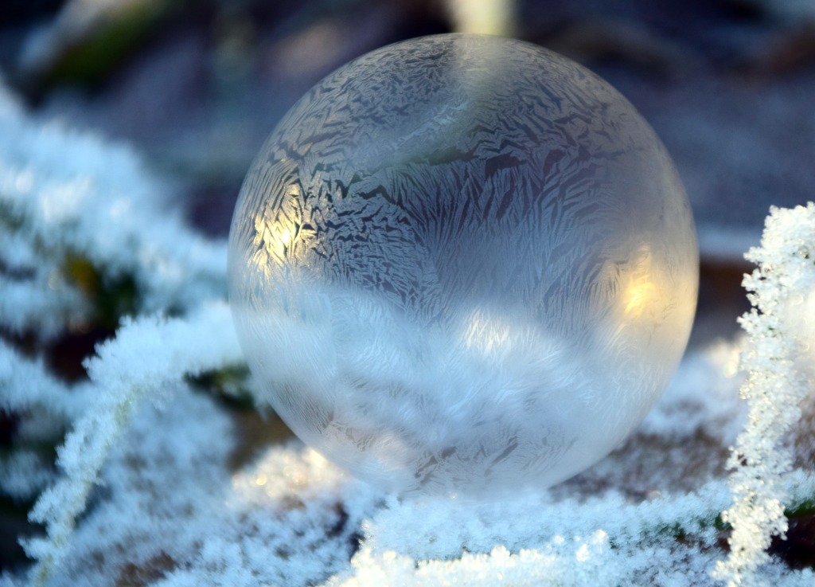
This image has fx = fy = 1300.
the ice crystal on sphere at (464, 267) distance to camera (inches): 5
width of the ice crystal on sphere at (464, 267) in scene (inches): 2
